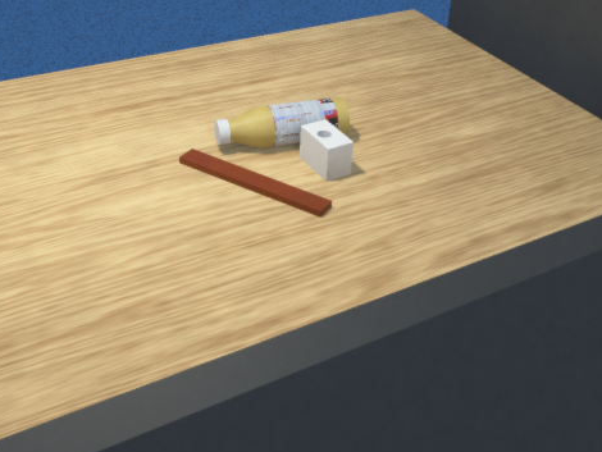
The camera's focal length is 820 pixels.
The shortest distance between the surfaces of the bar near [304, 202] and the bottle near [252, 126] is 0.02 m.
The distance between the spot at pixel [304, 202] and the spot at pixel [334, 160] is 0.08 m.
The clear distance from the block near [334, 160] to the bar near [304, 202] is 0.04 m.
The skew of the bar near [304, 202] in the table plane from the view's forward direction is 60 deg.
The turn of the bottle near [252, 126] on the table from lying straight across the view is 19 deg.
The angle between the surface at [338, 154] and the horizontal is 89 deg.
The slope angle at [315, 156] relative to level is 90 deg.
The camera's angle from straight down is 54 deg.
